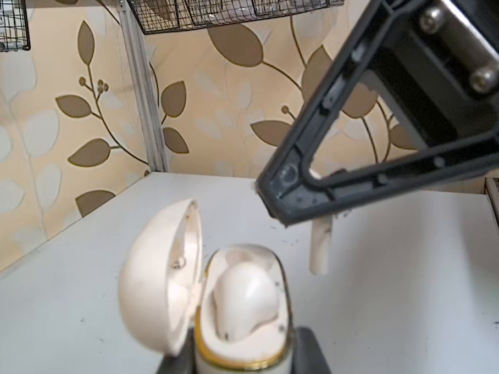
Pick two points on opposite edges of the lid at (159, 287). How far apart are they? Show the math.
Actual span: about 3.4 cm
Edge pixels: (141, 343), (189, 199)
Span in the image = sqrt((189 - 141)^2 + (343 - 199)^2) = 152 px
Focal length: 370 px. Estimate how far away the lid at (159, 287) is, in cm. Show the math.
Depth = focal length * actual span / span in the image = 370 * 3.4 / 152 = 8.3 cm
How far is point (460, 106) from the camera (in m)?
0.107
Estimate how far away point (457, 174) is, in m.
0.100
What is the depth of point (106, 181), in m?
0.822
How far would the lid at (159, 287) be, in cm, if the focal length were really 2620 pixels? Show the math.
Depth = focal length * actual span / span in the image = 2620 * 3.4 / 152 = 58.6 cm
